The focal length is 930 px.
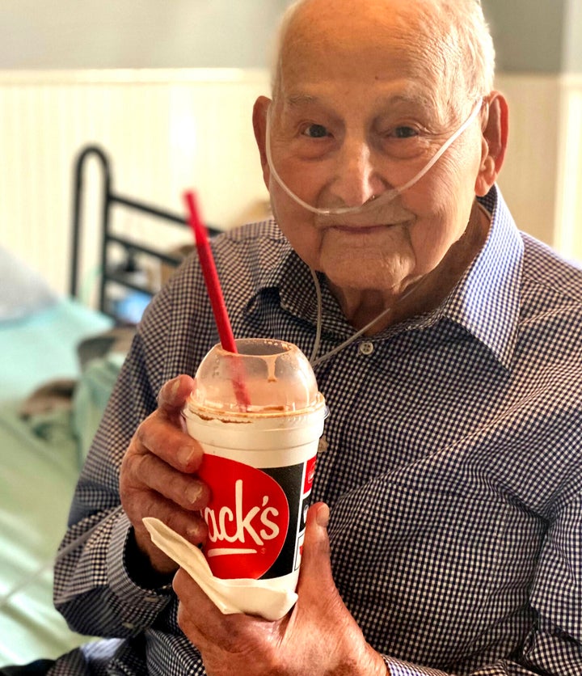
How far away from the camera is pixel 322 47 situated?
0.89m

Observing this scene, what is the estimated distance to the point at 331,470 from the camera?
1.02m

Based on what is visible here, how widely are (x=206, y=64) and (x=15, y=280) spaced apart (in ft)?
4.14

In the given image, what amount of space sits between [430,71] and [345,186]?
0.14m

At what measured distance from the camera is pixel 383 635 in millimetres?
991

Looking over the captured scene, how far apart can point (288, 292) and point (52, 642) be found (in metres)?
0.81

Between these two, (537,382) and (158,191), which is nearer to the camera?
(537,382)

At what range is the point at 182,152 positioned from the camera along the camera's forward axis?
3730 millimetres

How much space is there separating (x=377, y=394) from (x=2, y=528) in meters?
1.14

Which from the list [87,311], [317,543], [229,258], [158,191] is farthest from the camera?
[158,191]

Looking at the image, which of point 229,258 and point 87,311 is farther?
point 87,311

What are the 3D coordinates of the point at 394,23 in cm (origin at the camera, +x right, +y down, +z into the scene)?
(10, -30, 87)

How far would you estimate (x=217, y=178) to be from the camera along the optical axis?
3.72 metres

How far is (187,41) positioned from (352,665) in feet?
10.6

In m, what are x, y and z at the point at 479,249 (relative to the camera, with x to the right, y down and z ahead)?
(0.21, -0.10, 1.05)

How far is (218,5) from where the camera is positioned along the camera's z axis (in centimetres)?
371

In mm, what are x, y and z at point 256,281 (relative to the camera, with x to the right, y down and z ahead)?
(-42, -69, 1138)

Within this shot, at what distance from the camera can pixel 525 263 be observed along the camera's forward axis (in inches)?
41.9

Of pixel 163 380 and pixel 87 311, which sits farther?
pixel 87 311

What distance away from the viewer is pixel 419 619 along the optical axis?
3.21ft

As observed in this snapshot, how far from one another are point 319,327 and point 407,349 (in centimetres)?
11

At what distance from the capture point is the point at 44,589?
1.70m

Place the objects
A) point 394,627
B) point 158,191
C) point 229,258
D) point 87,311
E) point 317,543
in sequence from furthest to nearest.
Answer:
point 158,191 > point 87,311 > point 229,258 > point 394,627 > point 317,543
